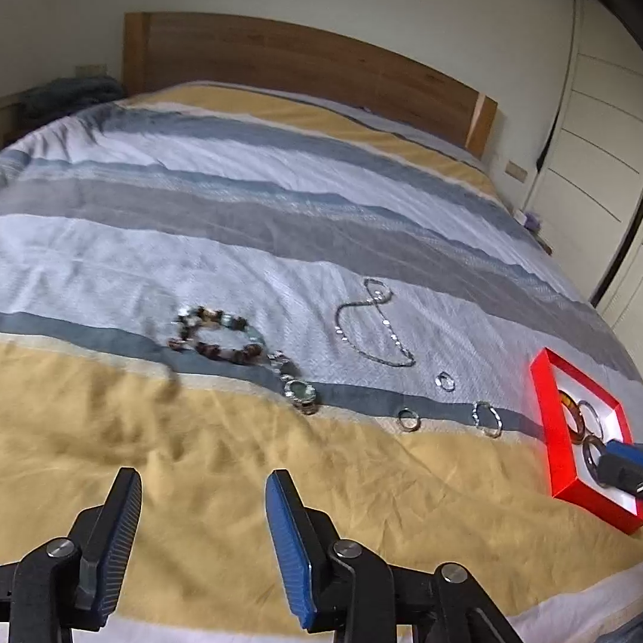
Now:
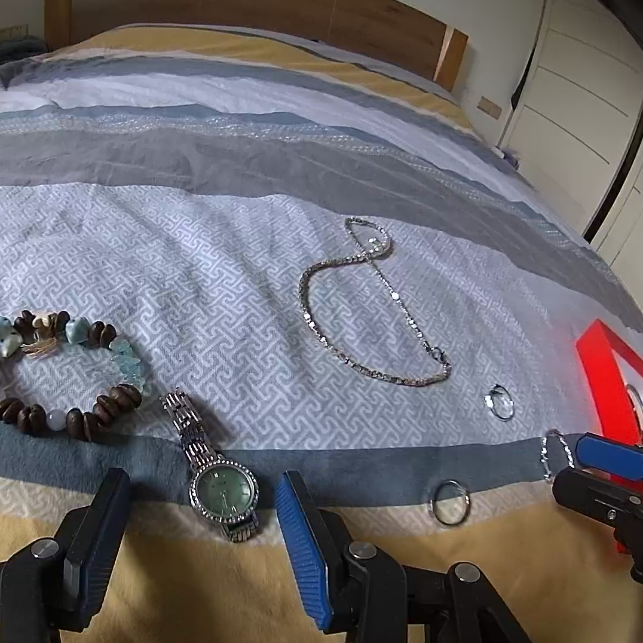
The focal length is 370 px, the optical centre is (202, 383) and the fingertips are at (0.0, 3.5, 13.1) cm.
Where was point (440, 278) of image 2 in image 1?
[419, 316]
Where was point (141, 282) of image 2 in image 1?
[256, 302]
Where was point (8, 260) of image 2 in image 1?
[176, 279]
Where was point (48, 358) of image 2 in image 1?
[213, 330]
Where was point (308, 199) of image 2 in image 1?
[343, 265]
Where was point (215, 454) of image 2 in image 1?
[295, 378]
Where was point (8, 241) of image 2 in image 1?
[173, 268]
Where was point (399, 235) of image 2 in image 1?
[397, 290]
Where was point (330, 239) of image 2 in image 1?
[353, 290]
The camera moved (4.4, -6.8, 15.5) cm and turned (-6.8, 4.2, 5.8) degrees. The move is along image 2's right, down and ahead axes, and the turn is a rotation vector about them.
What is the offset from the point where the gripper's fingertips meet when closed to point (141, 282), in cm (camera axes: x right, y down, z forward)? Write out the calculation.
In image 1: (256, 302)
Lens distortion: small
Corrected for the turn = (256, 302) rotated by (6.8, -4.2, -5.8) degrees = (219, 251)
Disparity in x = 219 - 141 = 78 px
Pixels from centre = 219 - 202 = 17 px
Depth = (focal length * move right - pixels from centre * move ahead) / disparity = (370 * 4.4 - 17 * 15.5) / 78 = (1628 - 263.5) / 78 = 1364.5 / 78 = 17.5 cm
Right of the camera ≈ -3.0 cm
Down from the camera ≈ -5.0 cm
Offset = (right, down, depth) - fingertips = (-3.0, -5.0, 17.5) - (0.0, 3.5, 13.1) = (-3.0, -8.5, 4.4) cm
If I closed now, would that point be between the fingertips? no
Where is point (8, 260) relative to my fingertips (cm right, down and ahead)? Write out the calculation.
In image 1: (176, 279)
Lens distortion: too large to triangulate
Depth by eye ≈ 17.1 cm
Right of the camera ≈ -10.5 cm
Down from the camera ≈ -6.6 cm
Offset = (right, down, depth) - fingertips = (-10.5, -6.6, 17.1) - (0.0, 3.5, 13.1) = (-10.5, -10.1, 4.0) cm
If I closed now, would that point be between the fingertips? no
